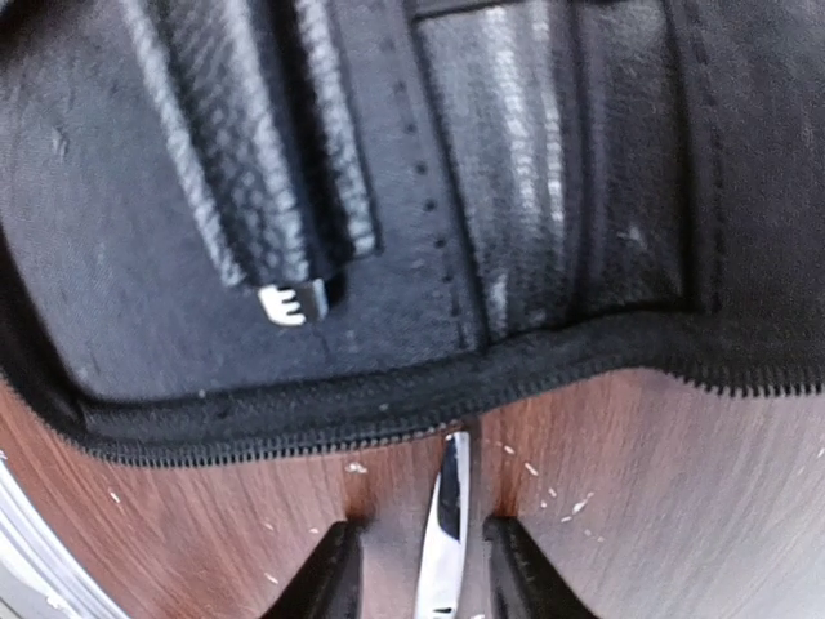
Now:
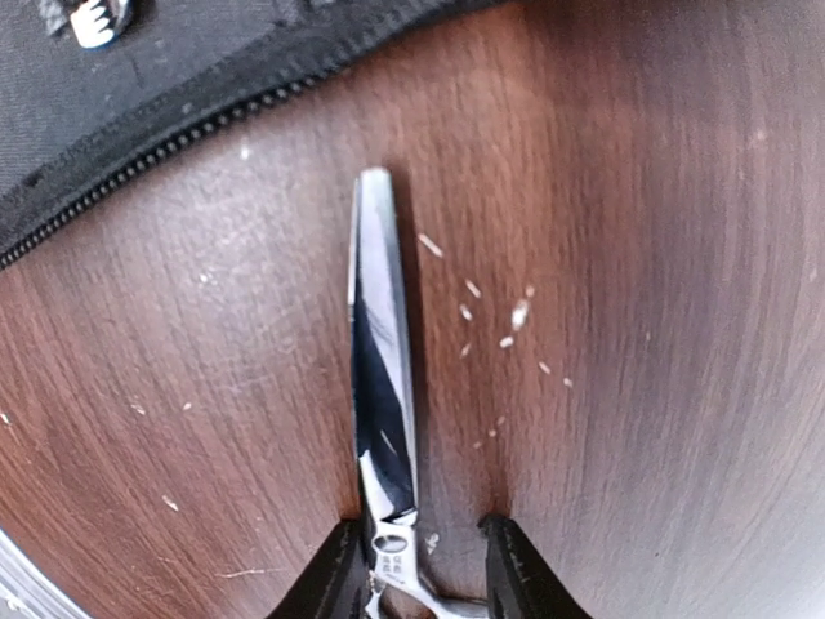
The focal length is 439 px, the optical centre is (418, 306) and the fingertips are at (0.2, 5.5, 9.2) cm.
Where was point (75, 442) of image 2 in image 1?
[190, 529]
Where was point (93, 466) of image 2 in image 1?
[203, 545]
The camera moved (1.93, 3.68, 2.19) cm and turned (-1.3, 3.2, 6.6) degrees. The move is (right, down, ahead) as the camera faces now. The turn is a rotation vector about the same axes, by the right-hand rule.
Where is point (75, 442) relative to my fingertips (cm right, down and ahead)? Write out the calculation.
Same point in image 1: (190, 529)
Lens distortion: too large to triangulate
Depth by eye ≈ 8.0 cm
Right of the camera ≈ -8.3 cm
Down from the camera ≈ 3.3 cm
Offset = (right, down, depth) - fingertips = (-8.3, 3.3, 8.0) - (0.2, 5.5, 9.2) = (-8.5, -2.2, -1.2) cm
Would the fingertips close on that exact spot? no
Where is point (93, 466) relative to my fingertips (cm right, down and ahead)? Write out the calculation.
Same point in image 1: (203, 545)
Lens distortion: too large to triangulate
Depth by eye ≈ 8.3 cm
Right of the camera ≈ -8.1 cm
Down from the camera ≈ 4.0 cm
Offset = (right, down, depth) - fingertips = (-8.1, 4.0, 8.3) - (0.2, 5.5, 9.2) = (-8.3, -1.5, -0.9) cm
Would the fingertips close on that exact spot? no
